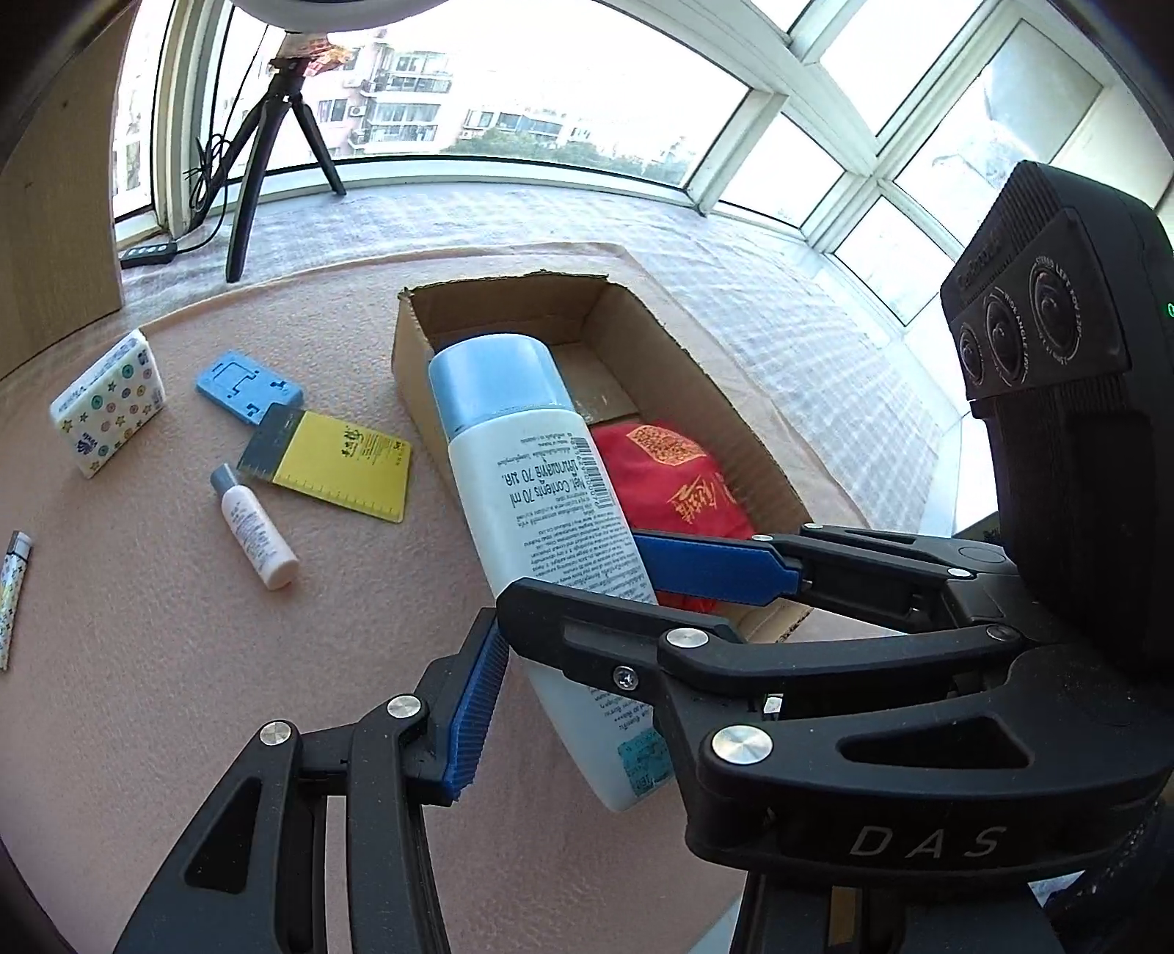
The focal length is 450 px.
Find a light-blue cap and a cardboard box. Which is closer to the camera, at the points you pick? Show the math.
Light-blue cap: at (483, 379), depth ≈ 11.5 cm
Cardboard box: at (621, 365), depth ≈ 32.7 cm
Comparison: 11.5 < 32.7
Closer to the camera: light-blue cap
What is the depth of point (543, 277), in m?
0.27
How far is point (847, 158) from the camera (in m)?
0.84
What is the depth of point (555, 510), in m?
0.11
